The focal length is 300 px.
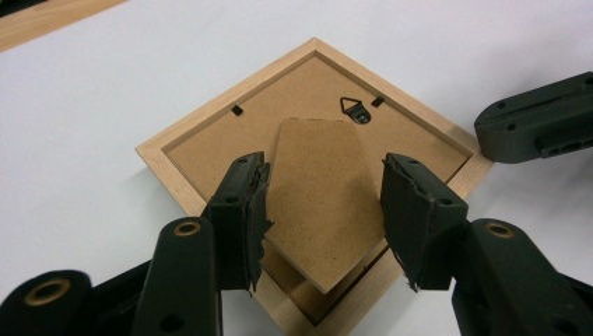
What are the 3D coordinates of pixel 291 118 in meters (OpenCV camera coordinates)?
(-0.002, -0.024, 0.147)

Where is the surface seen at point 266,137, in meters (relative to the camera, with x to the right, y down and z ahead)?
(-0.015, -0.015, 0.150)

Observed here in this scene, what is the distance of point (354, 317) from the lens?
105 millimetres

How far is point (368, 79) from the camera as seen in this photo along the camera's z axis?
0.537ft

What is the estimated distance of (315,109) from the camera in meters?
0.158

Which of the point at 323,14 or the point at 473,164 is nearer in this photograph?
the point at 473,164

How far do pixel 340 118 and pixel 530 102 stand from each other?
0.078m

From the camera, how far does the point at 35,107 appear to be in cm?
20.1

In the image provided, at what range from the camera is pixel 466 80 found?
0.672ft

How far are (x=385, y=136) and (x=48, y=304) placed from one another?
5.32 inches

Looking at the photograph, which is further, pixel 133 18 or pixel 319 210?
pixel 133 18

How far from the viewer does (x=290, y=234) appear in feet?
0.290

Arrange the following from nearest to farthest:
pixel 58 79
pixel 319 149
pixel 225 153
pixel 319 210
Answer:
pixel 319 210
pixel 319 149
pixel 225 153
pixel 58 79

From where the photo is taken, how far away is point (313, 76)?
0.562 ft

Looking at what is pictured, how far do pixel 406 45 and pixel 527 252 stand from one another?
0.666ft

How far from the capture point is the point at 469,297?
62mm

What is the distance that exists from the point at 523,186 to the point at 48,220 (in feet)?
0.831
